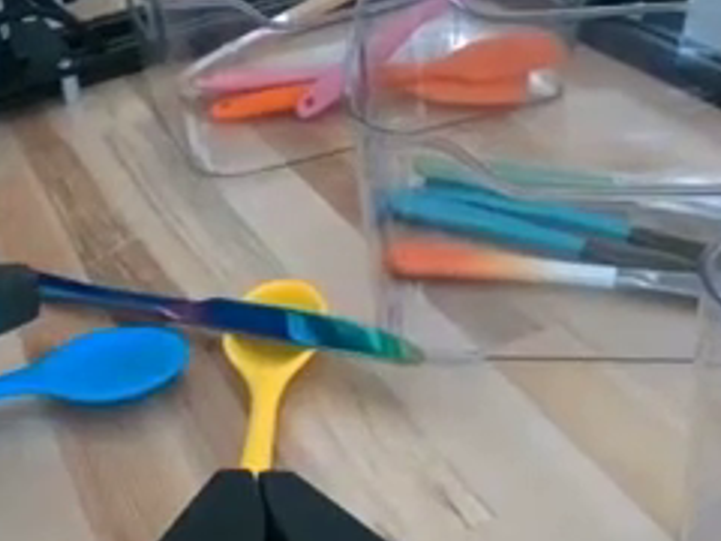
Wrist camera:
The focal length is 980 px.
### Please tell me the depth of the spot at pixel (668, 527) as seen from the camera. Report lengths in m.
0.345 m

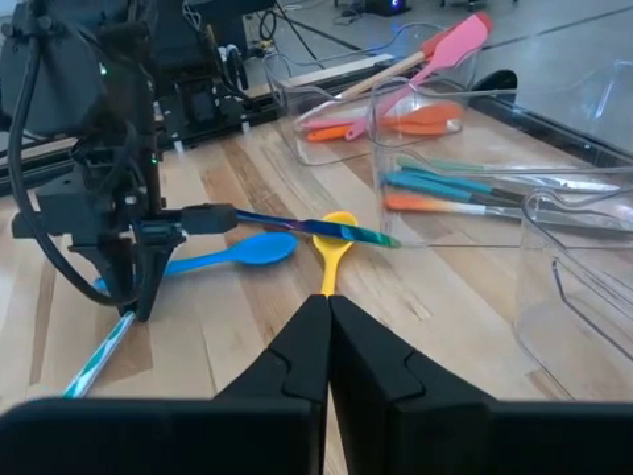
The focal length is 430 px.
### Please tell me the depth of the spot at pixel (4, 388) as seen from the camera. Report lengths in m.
0.323 m

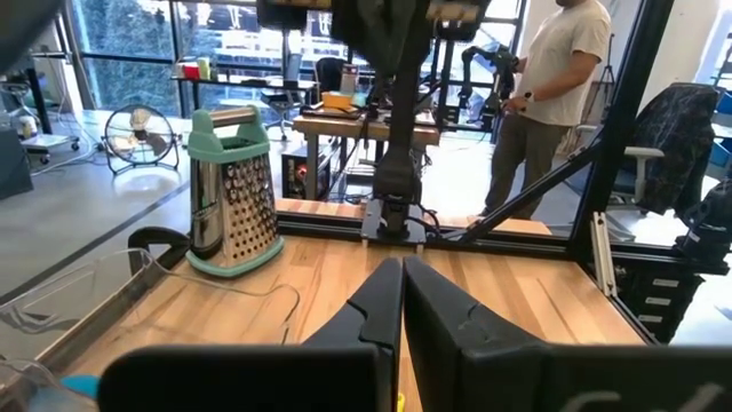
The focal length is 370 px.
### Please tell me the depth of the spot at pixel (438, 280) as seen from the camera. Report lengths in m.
0.087 m

